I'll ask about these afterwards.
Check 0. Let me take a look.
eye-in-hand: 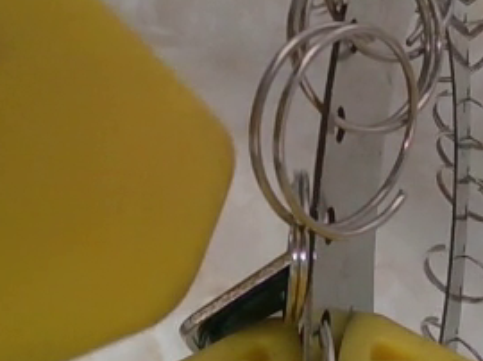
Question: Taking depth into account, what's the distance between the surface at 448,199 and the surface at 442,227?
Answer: 1.5 centimetres

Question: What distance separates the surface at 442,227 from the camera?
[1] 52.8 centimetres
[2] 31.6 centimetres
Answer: 2

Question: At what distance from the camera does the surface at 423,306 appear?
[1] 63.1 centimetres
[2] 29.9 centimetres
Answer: 2

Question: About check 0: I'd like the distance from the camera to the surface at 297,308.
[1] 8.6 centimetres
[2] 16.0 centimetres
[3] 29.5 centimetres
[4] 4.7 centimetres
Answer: 1

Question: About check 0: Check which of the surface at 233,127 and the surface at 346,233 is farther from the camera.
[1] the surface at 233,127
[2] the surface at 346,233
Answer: 1

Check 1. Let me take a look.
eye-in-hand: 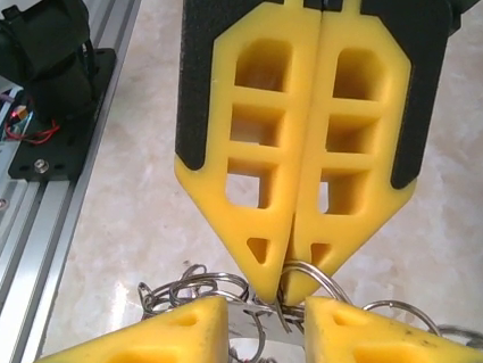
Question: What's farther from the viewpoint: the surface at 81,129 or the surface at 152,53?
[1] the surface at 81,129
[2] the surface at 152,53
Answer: 2

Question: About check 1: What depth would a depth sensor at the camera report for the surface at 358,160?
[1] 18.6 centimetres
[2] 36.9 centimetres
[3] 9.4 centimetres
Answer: 3

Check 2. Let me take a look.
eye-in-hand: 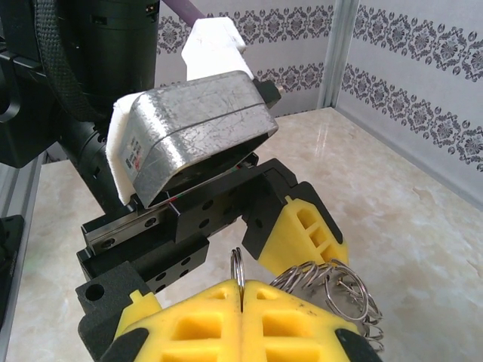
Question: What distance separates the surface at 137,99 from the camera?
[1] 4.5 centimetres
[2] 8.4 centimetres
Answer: 2

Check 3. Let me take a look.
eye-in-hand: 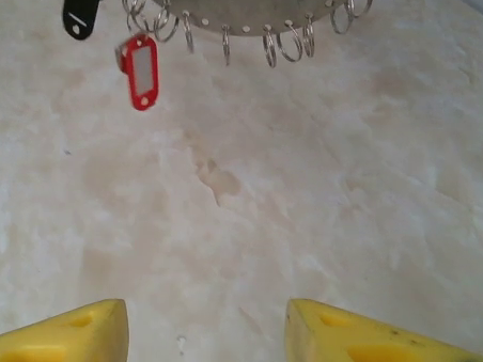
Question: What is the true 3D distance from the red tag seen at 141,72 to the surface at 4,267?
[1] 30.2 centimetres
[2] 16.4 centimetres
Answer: 2

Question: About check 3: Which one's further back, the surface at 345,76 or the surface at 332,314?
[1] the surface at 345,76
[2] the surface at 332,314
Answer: 1

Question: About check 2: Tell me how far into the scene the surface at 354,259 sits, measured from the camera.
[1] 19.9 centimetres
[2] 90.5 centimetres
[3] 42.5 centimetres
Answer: 3

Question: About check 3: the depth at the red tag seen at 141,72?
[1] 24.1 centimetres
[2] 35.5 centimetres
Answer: 1

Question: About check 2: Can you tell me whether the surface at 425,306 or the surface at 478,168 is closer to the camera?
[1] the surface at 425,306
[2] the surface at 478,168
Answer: 1

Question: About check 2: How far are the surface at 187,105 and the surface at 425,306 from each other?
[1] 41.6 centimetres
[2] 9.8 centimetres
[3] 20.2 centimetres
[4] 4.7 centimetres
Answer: 1

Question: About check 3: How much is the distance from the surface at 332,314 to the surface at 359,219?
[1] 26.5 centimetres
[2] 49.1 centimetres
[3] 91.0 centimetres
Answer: 1

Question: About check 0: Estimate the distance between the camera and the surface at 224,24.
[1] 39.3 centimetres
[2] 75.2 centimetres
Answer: 1

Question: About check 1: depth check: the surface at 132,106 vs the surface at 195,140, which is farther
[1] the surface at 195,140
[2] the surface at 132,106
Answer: 2

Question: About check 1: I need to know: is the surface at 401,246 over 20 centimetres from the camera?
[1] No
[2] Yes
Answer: 2

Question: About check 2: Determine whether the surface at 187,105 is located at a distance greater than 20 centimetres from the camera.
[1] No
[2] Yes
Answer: 1

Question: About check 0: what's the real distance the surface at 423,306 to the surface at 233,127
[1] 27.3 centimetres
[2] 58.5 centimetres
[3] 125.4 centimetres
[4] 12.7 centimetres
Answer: 4

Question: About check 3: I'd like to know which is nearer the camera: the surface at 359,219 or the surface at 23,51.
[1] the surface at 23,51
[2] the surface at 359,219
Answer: 2

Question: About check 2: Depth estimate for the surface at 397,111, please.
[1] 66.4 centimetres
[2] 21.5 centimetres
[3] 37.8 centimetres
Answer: 1

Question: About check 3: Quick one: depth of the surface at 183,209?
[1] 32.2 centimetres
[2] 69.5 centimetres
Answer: 1

